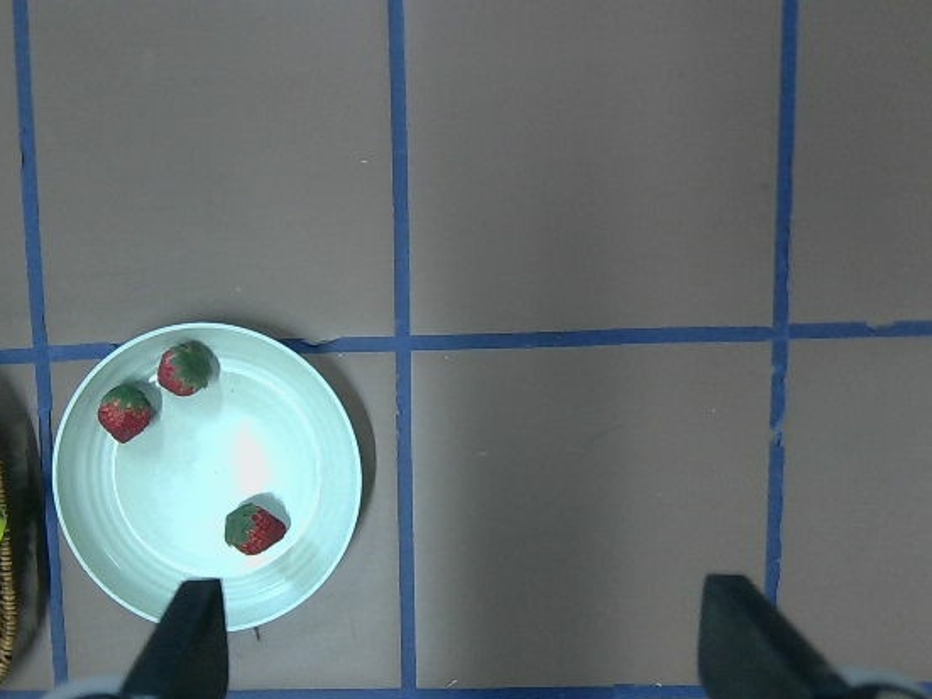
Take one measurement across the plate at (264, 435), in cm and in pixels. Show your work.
Actual size ≈ 19.2 cm
Opposite edges: (55, 454), (358, 494)
Size in the image = √((358 - 55)² + (494 - 454)²) = 306 px
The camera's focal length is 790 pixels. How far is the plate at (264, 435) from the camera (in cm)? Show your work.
Distance = focal length · actual size / size in the image = 790 · 19.2 / 306 = 49.6 cm
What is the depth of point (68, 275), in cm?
51.3
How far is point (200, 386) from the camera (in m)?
0.491
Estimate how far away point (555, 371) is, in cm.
50.6
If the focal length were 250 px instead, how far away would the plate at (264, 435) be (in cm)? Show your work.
Distance = focal length · actual size / size in the image = 250 · 19.2 / 306 = 15.7 cm
